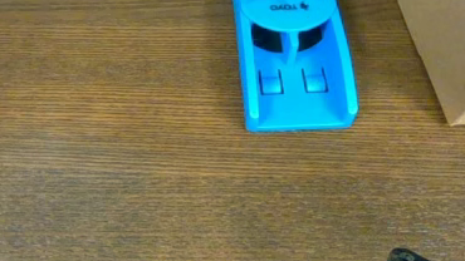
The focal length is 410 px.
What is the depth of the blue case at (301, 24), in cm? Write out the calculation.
Actual span ≈ 5.4 cm
Edges: (237, 31), (341, 20)
Span in the image = √((341 - 237)² + (31 - 20)²) = 105 px
Distance from the camera = focal length · actual span / span in the image = 410 · 5.4 / 105 = 21.1 cm
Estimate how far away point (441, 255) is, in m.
0.174
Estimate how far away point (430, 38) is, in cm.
21.1
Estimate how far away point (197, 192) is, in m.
0.192
